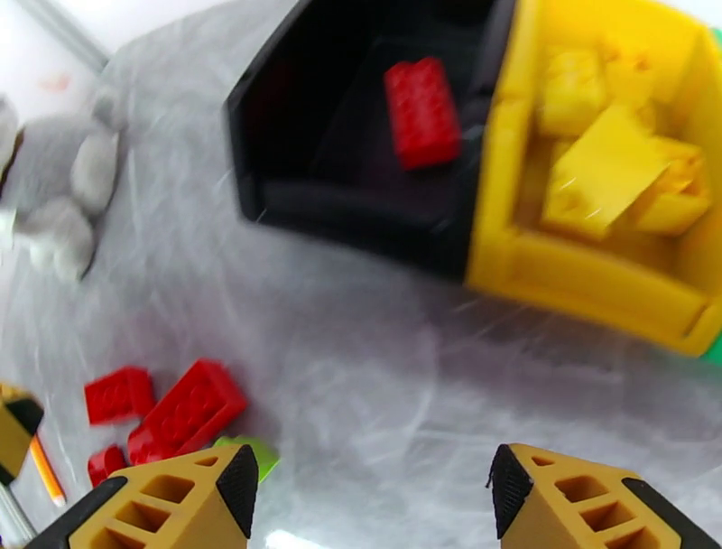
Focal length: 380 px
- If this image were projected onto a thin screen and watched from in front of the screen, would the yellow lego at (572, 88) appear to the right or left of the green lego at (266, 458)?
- right
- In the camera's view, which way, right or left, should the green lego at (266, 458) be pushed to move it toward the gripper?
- right
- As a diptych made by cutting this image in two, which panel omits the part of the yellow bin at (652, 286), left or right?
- left
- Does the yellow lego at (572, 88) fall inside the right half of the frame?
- yes
